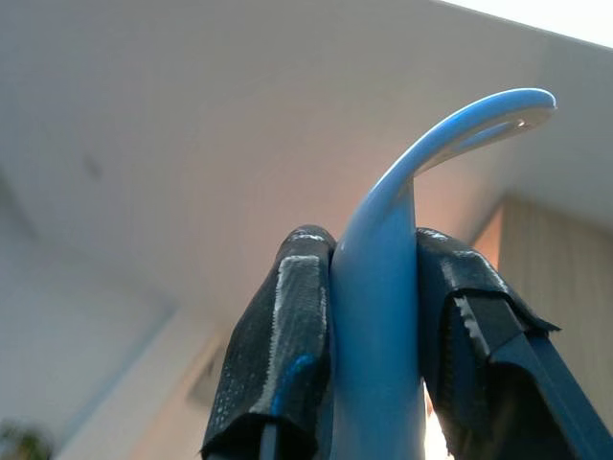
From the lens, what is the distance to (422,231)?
0.272 feet

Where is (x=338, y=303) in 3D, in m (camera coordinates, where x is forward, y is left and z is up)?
(0.080, -0.007, -0.016)

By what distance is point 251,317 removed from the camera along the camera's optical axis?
0.206ft

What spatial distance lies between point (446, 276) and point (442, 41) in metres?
0.88

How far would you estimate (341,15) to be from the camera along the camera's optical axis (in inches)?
31.59

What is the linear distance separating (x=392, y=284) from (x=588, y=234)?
3.215 feet

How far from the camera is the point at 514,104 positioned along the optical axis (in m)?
0.07

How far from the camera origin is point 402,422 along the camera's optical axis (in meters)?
0.07

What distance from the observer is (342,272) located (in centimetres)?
7.7

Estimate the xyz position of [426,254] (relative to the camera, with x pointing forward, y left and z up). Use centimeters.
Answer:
(7.5, -2.3, -0.6)

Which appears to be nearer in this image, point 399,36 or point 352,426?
point 352,426

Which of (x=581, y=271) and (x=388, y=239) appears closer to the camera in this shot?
(x=388, y=239)

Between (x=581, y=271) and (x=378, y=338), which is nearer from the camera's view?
(x=378, y=338)

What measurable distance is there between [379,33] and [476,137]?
32.63 inches

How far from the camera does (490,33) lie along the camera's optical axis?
0.80 meters

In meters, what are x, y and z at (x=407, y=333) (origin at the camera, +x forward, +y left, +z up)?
(0.077, -0.020, -0.022)

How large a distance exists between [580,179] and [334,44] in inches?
24.04

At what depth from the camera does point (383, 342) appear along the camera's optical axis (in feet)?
0.25

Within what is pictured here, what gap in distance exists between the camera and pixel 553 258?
813mm

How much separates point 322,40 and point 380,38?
0.12 m
